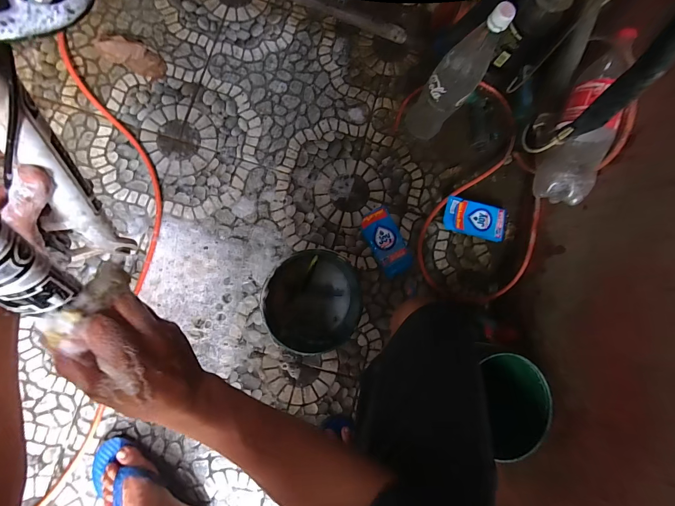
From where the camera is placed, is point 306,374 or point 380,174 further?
point 380,174

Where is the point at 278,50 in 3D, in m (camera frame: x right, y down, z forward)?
(-0.142, -0.484, 0.747)

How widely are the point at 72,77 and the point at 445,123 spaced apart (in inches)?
33.26

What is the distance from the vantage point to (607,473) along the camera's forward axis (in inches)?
16.81

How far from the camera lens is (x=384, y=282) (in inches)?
28.21

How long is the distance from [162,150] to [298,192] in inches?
12.20

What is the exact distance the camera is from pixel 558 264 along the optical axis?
0.601 metres

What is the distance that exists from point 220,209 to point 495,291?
0.663m

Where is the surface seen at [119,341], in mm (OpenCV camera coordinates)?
(-172, 70, 246)

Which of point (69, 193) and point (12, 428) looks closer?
point (12, 428)

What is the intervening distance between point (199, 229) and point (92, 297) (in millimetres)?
448

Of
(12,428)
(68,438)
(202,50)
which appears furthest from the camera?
(202,50)

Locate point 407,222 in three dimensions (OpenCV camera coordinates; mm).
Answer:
(167, -73, 740)

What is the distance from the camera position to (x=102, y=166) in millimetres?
670

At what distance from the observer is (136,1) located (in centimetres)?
71.3

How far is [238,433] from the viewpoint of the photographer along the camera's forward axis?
11.91 inches

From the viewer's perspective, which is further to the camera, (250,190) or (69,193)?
(250,190)

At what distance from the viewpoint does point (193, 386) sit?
0.306 meters

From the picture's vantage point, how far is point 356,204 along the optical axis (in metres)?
0.731

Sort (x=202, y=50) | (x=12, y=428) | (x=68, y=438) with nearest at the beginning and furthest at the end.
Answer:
(x=12, y=428), (x=68, y=438), (x=202, y=50)

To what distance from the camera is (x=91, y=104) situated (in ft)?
2.221

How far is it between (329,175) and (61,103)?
0.597 metres

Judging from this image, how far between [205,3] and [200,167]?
15.60 inches
